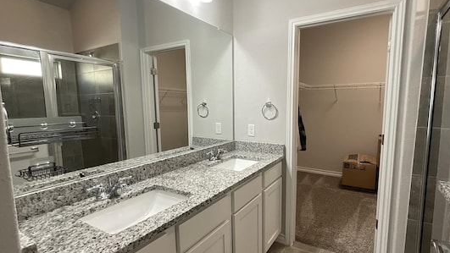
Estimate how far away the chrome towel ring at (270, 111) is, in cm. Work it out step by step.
Edges: (270, 101), (270, 120)
Real span ≈ 18.4 cm
Span in pixels = 120 - 101 = 19 px
Focal length ≈ 230 px
Distance from the camera = focal length · real span / span in pixels = 230 · 18.4 / 19 = 222.7 cm
